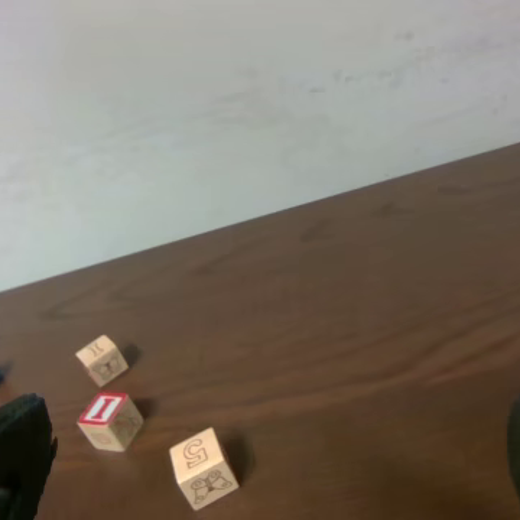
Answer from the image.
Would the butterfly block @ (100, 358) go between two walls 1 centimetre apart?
No

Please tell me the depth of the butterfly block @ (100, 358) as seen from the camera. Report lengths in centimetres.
About 40.8 centimetres

